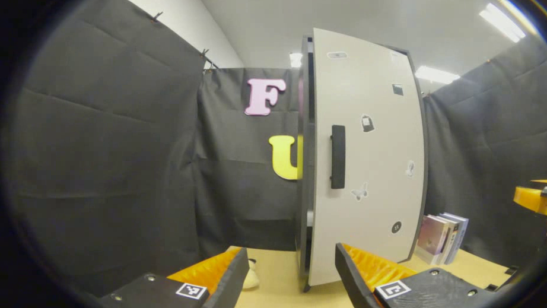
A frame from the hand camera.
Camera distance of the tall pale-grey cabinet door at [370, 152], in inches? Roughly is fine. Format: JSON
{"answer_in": 14}

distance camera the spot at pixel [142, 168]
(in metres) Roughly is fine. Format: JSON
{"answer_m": 0.76}

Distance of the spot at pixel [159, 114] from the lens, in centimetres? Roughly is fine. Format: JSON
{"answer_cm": 89}

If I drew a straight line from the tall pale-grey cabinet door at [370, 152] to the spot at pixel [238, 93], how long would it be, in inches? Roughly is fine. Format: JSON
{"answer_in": 47}

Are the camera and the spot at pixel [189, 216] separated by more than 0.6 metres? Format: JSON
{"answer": true}

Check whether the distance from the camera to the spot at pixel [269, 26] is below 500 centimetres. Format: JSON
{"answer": true}

